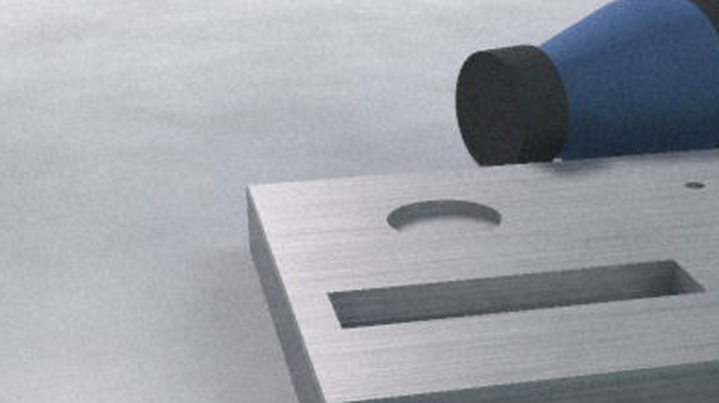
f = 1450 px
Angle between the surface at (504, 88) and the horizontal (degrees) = 89
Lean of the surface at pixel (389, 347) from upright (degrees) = 90
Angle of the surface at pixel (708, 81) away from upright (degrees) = 14
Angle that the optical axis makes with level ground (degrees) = 19
